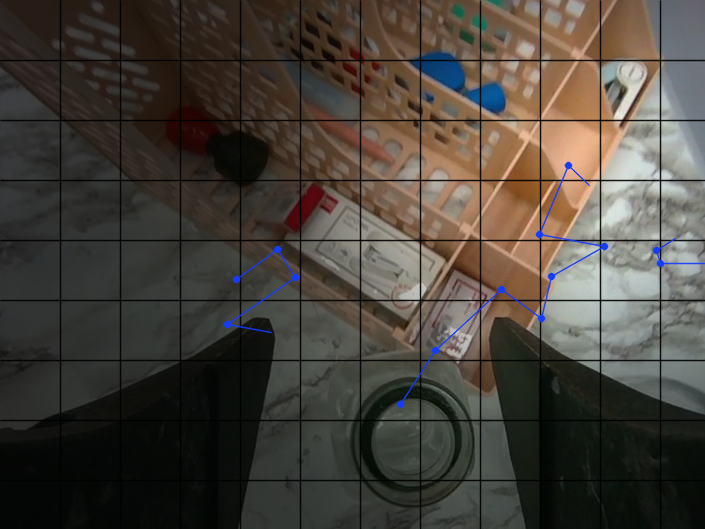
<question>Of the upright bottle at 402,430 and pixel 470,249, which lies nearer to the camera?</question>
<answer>the upright bottle at 402,430</answer>
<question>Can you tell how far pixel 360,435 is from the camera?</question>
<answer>about 4.4 in</answer>
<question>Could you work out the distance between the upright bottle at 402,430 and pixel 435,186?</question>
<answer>about 12.3 in</answer>
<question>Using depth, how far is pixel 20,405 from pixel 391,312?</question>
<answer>about 11.1 in</answer>
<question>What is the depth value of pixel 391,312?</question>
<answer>about 14.4 in</answer>
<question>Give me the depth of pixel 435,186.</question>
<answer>about 15.8 in</answer>
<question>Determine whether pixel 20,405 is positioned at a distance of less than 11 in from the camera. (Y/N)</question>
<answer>N</answer>
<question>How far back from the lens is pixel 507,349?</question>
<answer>about 4.9 in</answer>
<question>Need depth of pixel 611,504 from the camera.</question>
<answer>about 2.5 in</answer>
